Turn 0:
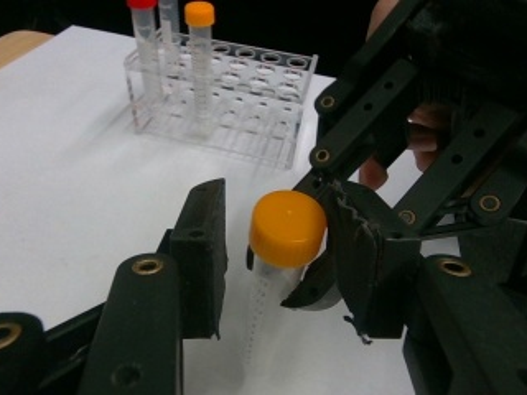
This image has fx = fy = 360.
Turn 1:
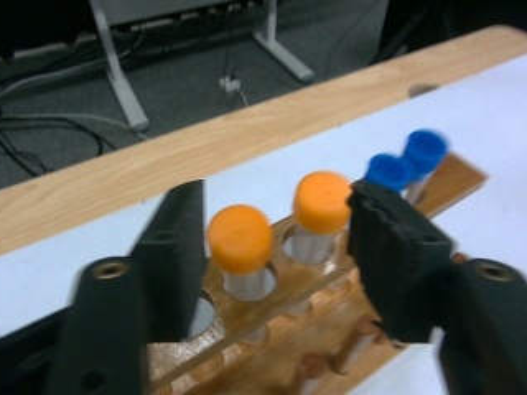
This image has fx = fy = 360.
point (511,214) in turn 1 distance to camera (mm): 286
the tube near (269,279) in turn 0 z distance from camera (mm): 112
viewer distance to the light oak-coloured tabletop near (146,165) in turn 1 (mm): 339
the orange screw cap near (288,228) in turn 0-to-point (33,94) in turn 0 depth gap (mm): 270
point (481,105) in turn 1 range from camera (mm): 385
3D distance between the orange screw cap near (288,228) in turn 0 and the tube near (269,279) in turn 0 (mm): 23
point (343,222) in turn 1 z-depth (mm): 121
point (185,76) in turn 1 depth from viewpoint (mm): 1570
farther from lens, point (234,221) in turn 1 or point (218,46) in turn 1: point (218,46) in turn 1
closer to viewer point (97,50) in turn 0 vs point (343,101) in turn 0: point (343,101) in turn 0
